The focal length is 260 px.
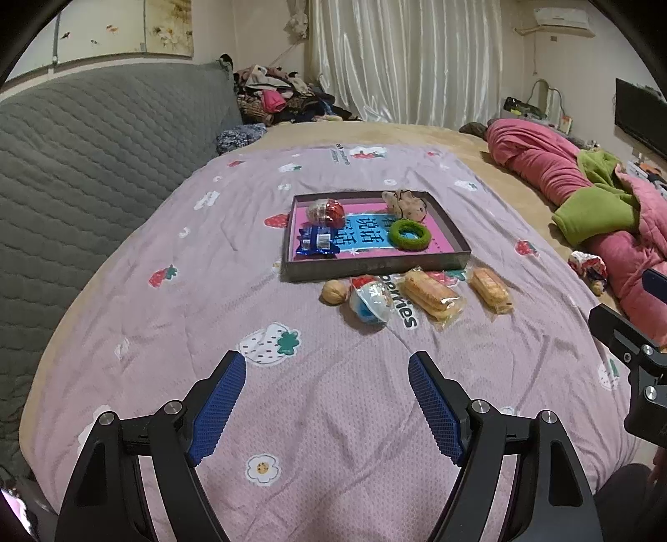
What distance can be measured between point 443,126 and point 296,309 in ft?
9.725

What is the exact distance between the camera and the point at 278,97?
1.448m

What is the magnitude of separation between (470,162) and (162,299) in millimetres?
1094

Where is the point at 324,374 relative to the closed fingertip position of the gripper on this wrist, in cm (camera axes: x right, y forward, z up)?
(-0.5, 13.9, -6.2)

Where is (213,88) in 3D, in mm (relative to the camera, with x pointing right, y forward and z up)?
(-662, 1034, 1127)

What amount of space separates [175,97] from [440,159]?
1.113 meters

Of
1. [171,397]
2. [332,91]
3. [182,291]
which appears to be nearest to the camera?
[171,397]

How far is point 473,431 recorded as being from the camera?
6.3 centimetres

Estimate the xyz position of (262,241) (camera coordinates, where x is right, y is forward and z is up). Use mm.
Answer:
(-125, 467, 83)

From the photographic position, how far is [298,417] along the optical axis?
9.15 inches

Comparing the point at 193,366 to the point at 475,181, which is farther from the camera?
the point at 475,181

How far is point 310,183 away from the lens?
24.84 inches

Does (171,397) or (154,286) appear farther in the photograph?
(154,286)

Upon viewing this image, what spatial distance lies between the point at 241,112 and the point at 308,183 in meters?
1.374

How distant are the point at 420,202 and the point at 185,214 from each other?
556 millimetres

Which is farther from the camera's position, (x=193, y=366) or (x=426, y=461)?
(x=193, y=366)

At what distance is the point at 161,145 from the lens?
27.26 inches

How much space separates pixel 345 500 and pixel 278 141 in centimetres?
130.6

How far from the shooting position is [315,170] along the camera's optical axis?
27.35 inches

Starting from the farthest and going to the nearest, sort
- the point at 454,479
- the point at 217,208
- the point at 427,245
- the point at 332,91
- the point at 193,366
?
the point at 332,91 → the point at 217,208 → the point at 427,245 → the point at 193,366 → the point at 454,479

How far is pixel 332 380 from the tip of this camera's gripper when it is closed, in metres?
0.149

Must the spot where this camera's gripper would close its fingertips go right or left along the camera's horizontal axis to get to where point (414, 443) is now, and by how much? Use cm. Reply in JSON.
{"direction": "right", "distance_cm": 8.2}

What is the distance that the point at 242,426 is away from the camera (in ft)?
0.735

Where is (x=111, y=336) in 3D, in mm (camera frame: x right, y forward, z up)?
(-342, 290, -79)

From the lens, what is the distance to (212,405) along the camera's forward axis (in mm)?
78

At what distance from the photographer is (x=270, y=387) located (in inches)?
10.18

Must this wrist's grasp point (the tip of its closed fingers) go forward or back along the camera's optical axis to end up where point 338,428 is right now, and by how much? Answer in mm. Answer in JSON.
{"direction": "forward", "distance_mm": 90}
